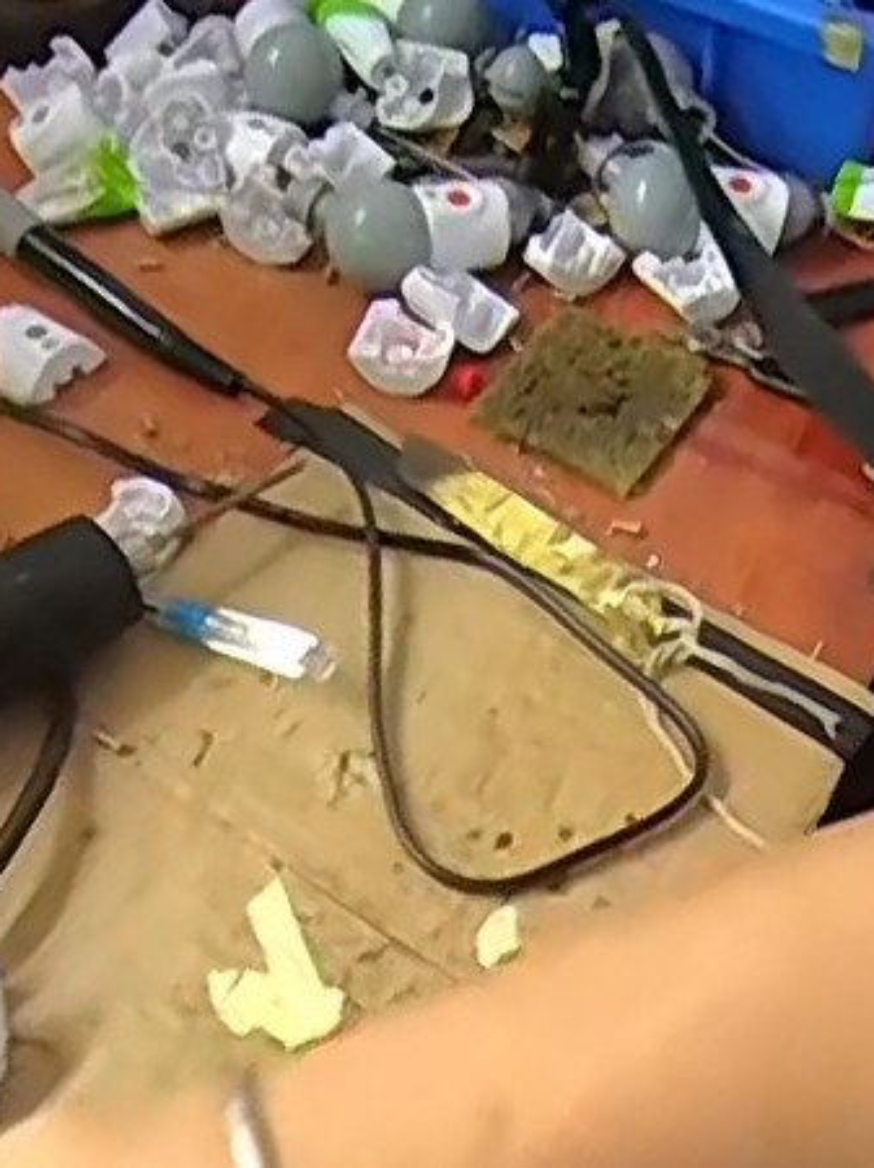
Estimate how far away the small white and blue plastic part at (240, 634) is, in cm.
40.8
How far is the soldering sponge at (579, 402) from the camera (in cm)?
49.0
